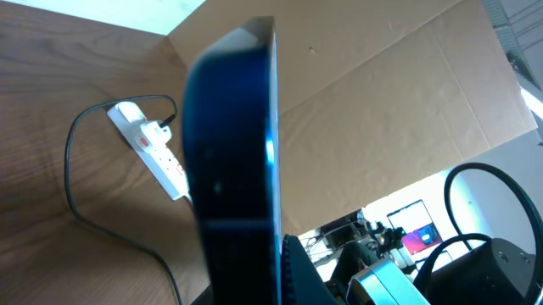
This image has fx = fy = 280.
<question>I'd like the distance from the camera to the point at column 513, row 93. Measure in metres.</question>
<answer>Depth: 0.751 metres.</answer>
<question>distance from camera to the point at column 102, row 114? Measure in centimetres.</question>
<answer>Its depth is about 49.0 centimetres.</answer>
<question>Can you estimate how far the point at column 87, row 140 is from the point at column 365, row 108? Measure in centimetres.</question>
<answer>Around 71.3 centimetres, point to point.</answer>
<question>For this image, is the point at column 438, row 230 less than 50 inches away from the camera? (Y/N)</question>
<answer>N</answer>
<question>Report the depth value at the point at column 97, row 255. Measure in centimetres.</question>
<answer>Approximately 35.9 centimetres.</answer>
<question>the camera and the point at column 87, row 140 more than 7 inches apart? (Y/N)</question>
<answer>Y</answer>
